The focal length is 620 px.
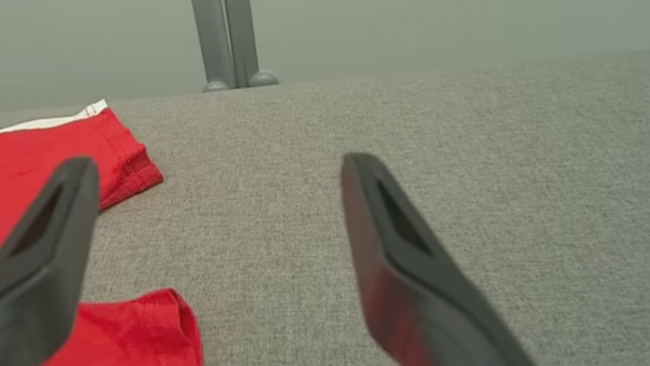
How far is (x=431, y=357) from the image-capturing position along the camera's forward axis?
0.079 m

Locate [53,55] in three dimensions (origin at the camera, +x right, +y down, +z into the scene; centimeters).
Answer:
(-33.1, -15.5, 70.0)

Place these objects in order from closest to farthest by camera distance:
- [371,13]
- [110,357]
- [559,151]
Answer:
[110,357], [559,151], [371,13]

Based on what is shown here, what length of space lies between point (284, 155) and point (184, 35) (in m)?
0.406

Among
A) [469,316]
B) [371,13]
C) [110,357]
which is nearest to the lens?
[469,316]

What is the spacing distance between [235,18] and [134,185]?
42.9 centimetres

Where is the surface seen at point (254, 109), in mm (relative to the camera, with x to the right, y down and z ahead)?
(-48, -51, 422)

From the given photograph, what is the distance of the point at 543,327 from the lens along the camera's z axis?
262 mm

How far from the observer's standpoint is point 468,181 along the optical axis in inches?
13.35

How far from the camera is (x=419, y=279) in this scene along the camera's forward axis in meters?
0.086

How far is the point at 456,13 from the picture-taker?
0.737 meters

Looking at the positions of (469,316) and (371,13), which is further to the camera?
(371,13)

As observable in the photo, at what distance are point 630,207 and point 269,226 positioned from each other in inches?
6.61

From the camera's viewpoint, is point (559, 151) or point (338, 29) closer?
point (559, 151)

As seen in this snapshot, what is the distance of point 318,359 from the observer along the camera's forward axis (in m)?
0.247

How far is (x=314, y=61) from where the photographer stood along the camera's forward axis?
29.59 inches

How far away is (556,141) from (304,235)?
160mm

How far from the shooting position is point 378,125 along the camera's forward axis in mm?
390

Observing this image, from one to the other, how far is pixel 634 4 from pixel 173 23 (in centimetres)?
52.4

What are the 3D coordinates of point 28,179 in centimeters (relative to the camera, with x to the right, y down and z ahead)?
(-17.4, -0.1, 33.9)

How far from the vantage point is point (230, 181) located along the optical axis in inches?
13.46

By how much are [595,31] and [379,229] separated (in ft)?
2.494

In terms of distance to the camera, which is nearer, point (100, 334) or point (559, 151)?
point (100, 334)
